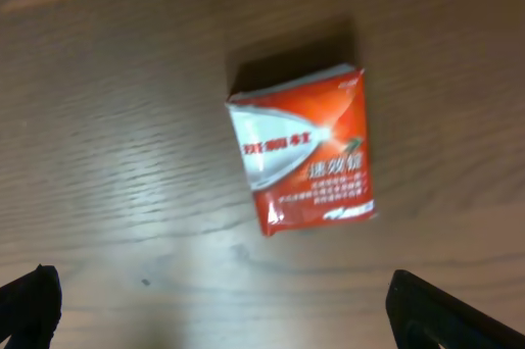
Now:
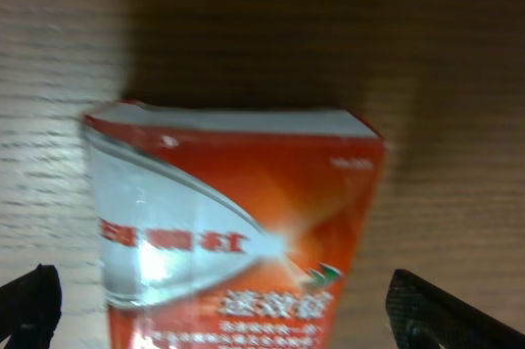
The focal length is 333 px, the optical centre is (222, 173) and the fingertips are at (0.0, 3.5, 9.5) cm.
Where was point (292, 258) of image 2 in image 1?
[335, 138]
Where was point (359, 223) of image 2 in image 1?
[360, 111]
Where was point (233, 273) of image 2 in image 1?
[309, 154]
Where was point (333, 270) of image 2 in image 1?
[357, 139]
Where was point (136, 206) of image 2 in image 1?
[258, 132]
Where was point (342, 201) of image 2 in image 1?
[348, 102]
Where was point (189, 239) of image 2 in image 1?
[285, 141]
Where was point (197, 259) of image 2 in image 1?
[291, 151]
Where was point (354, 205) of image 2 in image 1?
[354, 102]
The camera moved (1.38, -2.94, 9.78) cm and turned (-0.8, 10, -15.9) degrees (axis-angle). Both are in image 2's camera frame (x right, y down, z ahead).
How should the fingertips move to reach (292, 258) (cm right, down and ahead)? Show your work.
Match in image 1: (335, 138)
Lens distortion: small
With the camera's turn undone = (335, 138) rotated by (0.8, -10, 15.9) degrees = (280, 158)
Shift in y = 158 − 258 = -100 px
Pixels from centre = 158 − 173 = -15 px
Depth = (focal length × move down − pixels from centre × move ahead) / shift = (333 × (-2.94) − (-15) × 9.78) / (-100) = (-979.02 − (-146.7)) / (-100) = -832.32 / (-100) = 8.3 cm
Right of the camera = (x − centre x) × depth / focal length = (292 − 222) × 8.3 / 333 = 1.7 cm
Down from the camera = (y − centre y) × depth / focal length = (258 − 173) × 8.3 / 333 = 2.1 cm
Offset = (right, down, depth) − fingertips = (1.7, 2.1, 8.3) − (0.0, 3.5, 9.5) = (1.7, -1.4, -1.2) cm
Between the fingers? maybe
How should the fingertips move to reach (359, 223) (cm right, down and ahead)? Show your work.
Match in image 1: (360, 111)
Lens distortion: small
With the camera's turn undone = (360, 111) rotated by (0.8, -10, 15.9) degrees = (308, 140)
Shift in y = 140 − 223 = -83 px
Pixels from centre = 140 − 173 = -33 px
Depth = (focal length × move down − pixels from centre × move ahead) / shift = (333 × (-2.94) − (-33) × 9.78) / (-83) = (-979.02 − (-322.74)) / (-83) = -656.28 / (-83) = 7.9 cm
Right of the camera = (x − centre x) × depth / focal length = (359 − 222) × 7.9 / 333 = 3.3 cm
Down from the camera = (y − centre y) × depth / focal length = (223 − 173) × 7.9 / 333 = 1.2 cm
Offset = (right, down, depth) − fingertips = (3.3, 1.2, 7.9) − (0.0, 3.5, 9.5) = (3.3, -2.3, -1.6) cm
Between the fingers? no
